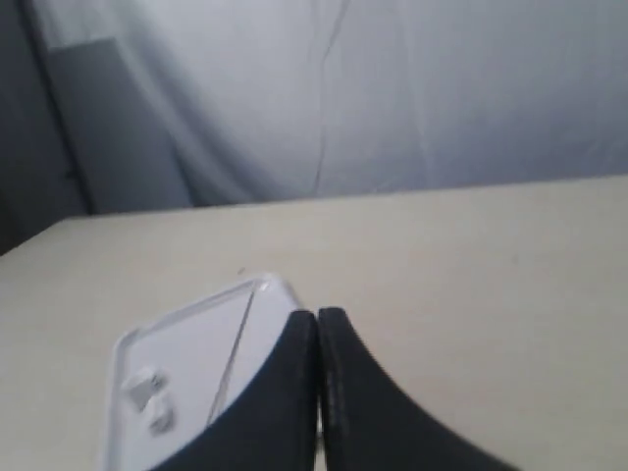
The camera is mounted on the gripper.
i need the depth for the tray near (191, 329)
1: 96.7 centimetres 2: 55.0 centimetres 3: 31.3 centimetres
=> 2: 55.0 centimetres
i need the depth for the surface at (408, 287)
1: 51.1 centimetres 2: 106.1 centimetres
=> 1: 51.1 centimetres
i need the depth for the surface at (333, 298)
1: 227.5 centimetres 2: 53.1 centimetres 3: 109.9 centimetres
=> 2: 53.1 centimetres
i need the depth for the surface at (501, 251)
1: 52.5 centimetres 2: 161.4 centimetres 3: 30.0 centimetres 4: 92.1 centimetres
=> 1: 52.5 centimetres
i need the depth for the surface at (395, 316)
1: 28.6 centimetres 2: 17.2 centimetres 3: 47.6 centimetres 4: 10.3 centimetres
=> 3: 47.6 centimetres
i need the depth for the surface at (89, 308)
1: 38.1 centimetres 2: 67.3 centimetres
=> 2: 67.3 centimetres
Would you say the surface at (619, 36) sits under 100 centimetres away from the camera?
1: No 2: Yes
=> 2: Yes
the camera and the surface at (85, 157) more than 280 centimetres apart?
1: Yes 2: No
=> 2: No
